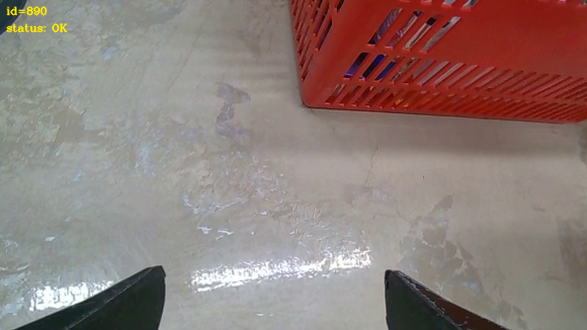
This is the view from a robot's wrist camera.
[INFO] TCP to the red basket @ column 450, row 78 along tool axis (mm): 234
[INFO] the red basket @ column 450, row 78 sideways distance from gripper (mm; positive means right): 146
